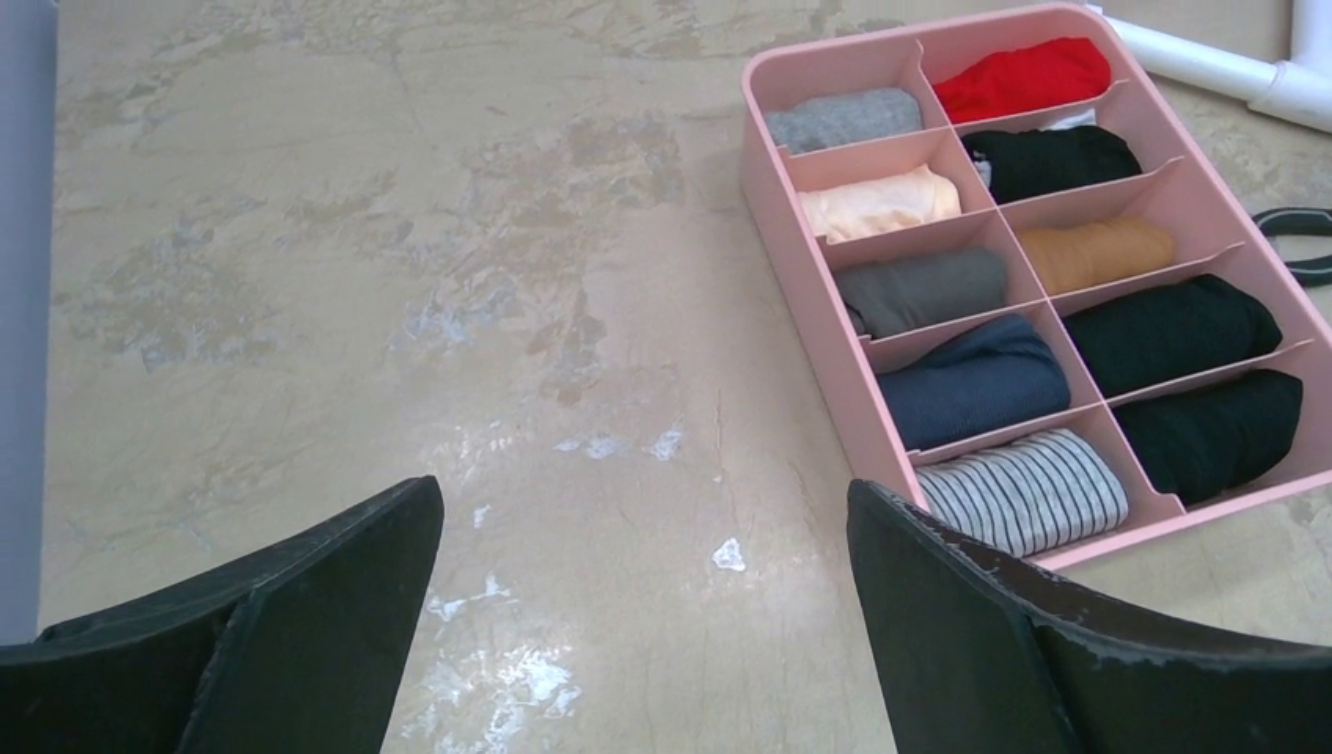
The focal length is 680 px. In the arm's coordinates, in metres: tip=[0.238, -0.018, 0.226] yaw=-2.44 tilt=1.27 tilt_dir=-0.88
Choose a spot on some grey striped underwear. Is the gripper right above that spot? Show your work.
Grey striped underwear: pixel (1029, 495)
Spot straight below the gripper: (642, 606)
Error right in the image ≈ 0.178 m
Error up in the image ≈ 0.043 m
Image right, in the arm's axes = (cos(yaw), sin(yaw)) = (cos(-2.44), sin(-2.44)) = (-0.764, -0.645)
Image up, in the arm's axes = (-sin(yaw), cos(yaw)) = (0.645, -0.764)
Move = error right × image right + error up × image up = 0.178 × (-0.764, -0.645) + 0.043 × (0.645, -0.764) = (-0.108, -0.148) m
Target = tip + move = (0.238, -0.018) + (-0.108, -0.148) = (0.130, -0.166) m
Distance to move = √((-0.108)² + (-0.148)²) = 0.183 m
Lined up (within 0.02 m)? 0.183 ≥ 0.02, so no
